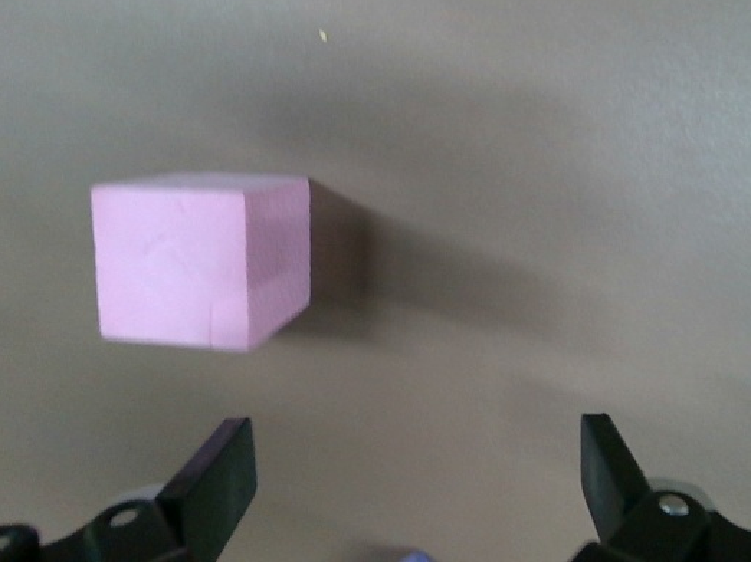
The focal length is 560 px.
So is the pink block left of the fingers, or right of them?
Left.
From the tips of the fingers, how far forward along the approach axis is the pink block, in mm?
42 mm.
wrist view, fingers at the pink block, up or down?
Up.
